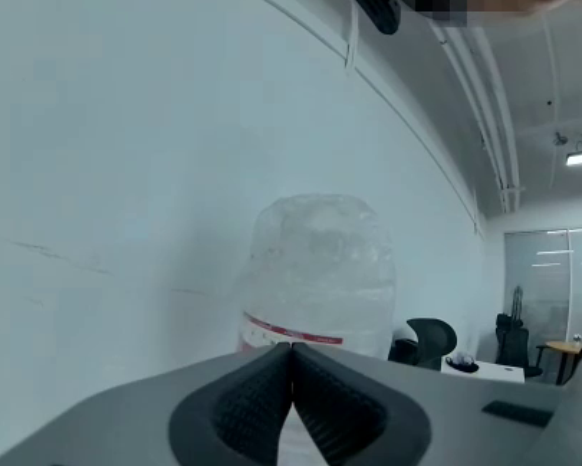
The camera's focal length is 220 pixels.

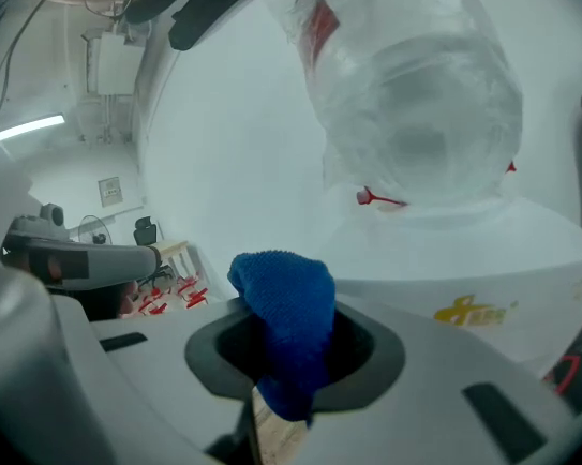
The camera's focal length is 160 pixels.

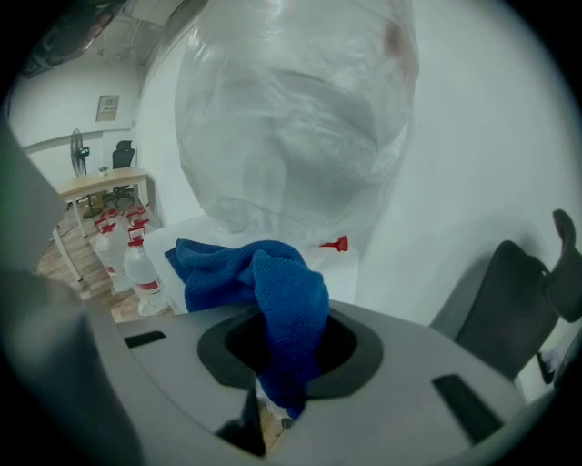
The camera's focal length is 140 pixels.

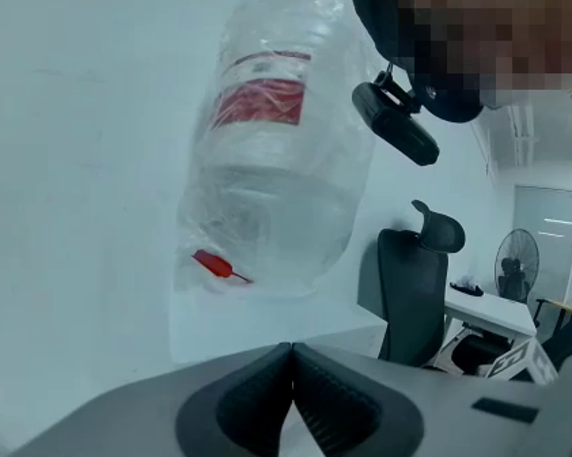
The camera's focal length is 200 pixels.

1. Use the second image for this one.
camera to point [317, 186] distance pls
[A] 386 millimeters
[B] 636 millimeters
[A]
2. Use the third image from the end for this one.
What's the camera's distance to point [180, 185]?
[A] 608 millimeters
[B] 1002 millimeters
[B]
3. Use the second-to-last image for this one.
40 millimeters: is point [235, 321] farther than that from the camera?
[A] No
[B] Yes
[B]
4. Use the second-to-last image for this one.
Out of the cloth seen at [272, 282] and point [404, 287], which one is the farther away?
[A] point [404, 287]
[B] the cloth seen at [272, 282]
[A]
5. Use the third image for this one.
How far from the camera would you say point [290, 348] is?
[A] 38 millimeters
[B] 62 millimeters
[B]
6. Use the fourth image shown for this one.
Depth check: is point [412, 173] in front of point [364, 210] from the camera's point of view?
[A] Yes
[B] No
[B]
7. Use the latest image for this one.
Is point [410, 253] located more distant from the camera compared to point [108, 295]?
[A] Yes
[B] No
[A]
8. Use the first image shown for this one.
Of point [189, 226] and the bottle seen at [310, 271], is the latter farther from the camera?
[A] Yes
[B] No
[B]
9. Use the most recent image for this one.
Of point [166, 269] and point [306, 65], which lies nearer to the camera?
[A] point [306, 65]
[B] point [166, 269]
[A]
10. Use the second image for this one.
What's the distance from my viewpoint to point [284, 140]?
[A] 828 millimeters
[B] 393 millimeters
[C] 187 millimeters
[B]
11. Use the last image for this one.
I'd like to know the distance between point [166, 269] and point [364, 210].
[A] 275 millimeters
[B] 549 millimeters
[B]
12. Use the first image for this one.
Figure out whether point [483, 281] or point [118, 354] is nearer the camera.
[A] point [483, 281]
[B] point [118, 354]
[B]
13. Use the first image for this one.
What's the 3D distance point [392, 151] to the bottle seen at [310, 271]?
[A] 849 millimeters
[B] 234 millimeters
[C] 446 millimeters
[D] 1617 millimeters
[A]
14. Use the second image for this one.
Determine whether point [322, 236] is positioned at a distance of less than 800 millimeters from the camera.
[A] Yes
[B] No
[A]
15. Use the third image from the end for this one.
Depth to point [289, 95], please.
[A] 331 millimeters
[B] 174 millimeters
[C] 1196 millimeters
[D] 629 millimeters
[A]
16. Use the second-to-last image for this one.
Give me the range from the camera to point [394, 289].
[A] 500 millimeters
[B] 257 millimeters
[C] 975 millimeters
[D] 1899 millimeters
[B]
